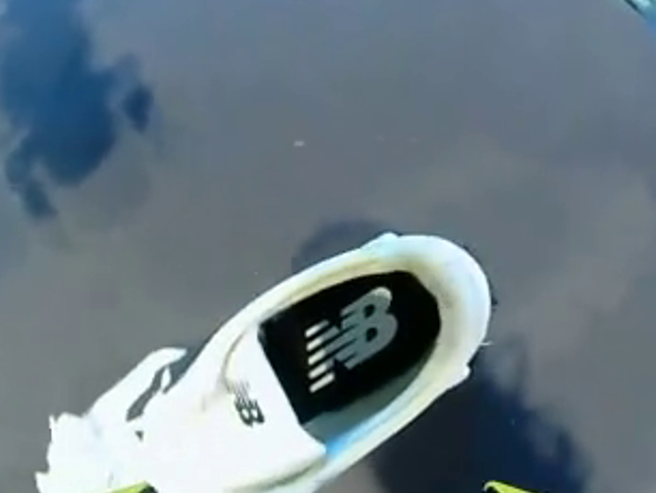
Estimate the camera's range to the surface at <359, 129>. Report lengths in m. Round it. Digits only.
0.28
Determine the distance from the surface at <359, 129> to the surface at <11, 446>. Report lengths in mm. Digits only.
346
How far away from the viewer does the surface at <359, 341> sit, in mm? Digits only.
216
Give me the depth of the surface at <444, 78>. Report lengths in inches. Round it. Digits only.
11
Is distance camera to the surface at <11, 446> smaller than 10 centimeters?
no
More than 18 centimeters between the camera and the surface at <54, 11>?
yes
